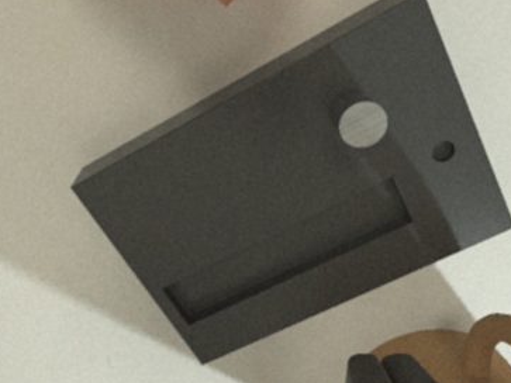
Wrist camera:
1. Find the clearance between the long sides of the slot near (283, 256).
0.020 m
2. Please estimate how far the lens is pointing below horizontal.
65°
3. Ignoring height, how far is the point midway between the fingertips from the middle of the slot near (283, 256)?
0.025 m
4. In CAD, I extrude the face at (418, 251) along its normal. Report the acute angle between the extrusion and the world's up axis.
0°
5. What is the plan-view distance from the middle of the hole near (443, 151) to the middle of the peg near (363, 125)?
0.035 m
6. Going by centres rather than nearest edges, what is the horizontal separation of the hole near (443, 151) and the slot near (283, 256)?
0.065 m
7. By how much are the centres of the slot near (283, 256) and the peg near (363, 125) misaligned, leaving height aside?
0.058 m
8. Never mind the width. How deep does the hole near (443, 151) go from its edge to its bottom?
0.003 m
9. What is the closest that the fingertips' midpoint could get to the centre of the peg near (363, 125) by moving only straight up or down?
0.033 m
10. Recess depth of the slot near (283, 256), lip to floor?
0.006 m
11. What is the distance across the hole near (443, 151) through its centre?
0.008 m
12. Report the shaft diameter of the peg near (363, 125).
0.014 m
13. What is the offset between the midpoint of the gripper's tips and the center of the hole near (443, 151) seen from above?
0.047 m
